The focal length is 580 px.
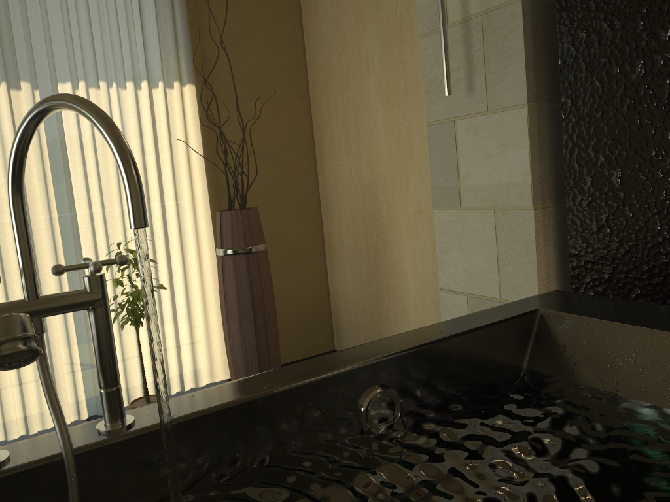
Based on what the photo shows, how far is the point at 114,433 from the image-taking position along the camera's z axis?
2.70 feet

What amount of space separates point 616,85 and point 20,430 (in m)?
2.81

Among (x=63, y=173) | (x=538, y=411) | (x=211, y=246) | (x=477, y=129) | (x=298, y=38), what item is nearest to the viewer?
(x=538, y=411)

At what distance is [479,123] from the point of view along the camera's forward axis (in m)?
1.90

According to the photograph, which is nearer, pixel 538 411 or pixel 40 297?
pixel 40 297

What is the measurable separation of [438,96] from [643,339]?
4.02ft

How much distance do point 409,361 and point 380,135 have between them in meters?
1.98

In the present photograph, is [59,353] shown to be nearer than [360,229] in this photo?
Yes

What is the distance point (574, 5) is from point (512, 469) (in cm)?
128

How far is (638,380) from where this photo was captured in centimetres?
104

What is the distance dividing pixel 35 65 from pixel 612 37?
2394 mm

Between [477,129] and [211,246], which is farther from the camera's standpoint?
[211,246]

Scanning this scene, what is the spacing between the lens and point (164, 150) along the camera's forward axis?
2.97m

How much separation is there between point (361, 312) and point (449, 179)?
1406 mm

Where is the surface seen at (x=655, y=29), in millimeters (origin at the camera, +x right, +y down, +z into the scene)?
(774, -514, 1403)

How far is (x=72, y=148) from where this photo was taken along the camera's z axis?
109 inches

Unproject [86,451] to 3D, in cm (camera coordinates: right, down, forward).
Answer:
(-34, 28, 79)

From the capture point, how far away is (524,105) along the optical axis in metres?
1.74

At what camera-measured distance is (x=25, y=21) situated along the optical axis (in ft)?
8.57

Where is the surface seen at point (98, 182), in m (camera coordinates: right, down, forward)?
(-1.15, -0.29, 2.83)

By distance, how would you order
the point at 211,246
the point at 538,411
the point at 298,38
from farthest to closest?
the point at 298,38 > the point at 211,246 > the point at 538,411

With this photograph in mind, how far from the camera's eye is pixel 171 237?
3.00 m

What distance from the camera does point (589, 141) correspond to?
1594 millimetres
